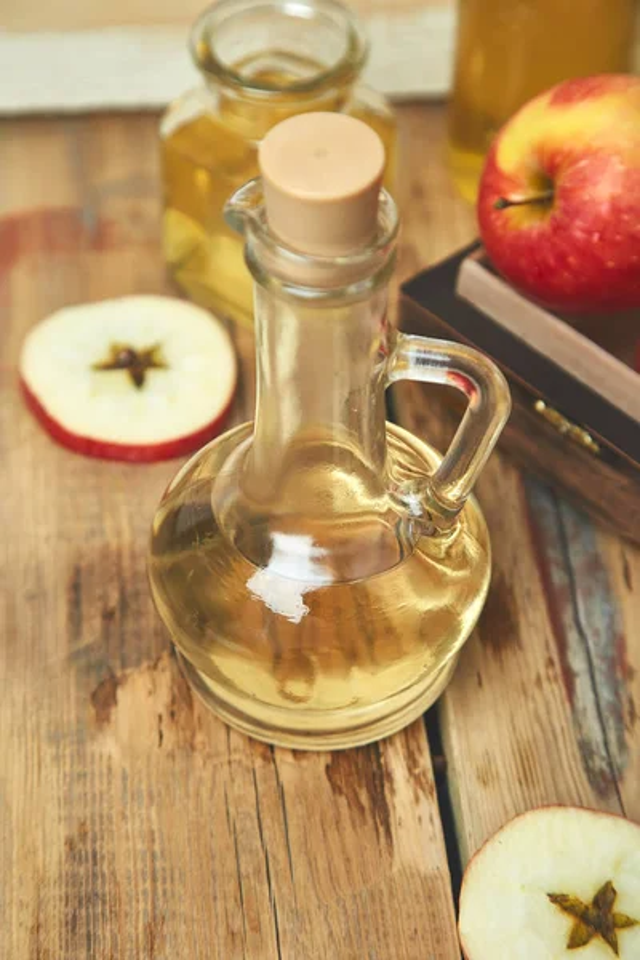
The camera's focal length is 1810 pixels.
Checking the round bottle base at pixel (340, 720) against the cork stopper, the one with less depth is the cork stopper.
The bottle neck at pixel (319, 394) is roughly 30 mm across.
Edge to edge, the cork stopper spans 31 mm.
